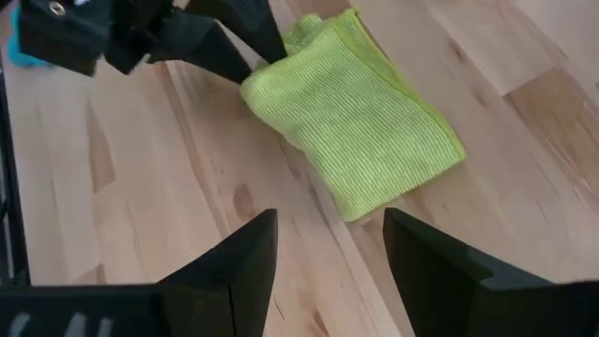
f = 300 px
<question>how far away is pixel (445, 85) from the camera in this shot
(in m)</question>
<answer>Approx. 0.210m</answer>
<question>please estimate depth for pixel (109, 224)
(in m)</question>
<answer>Approx. 0.283m</answer>
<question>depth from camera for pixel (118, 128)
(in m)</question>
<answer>Approx. 0.304m</answer>
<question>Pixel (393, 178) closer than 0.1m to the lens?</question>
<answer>No</answer>
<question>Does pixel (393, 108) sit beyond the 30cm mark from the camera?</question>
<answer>No</answer>
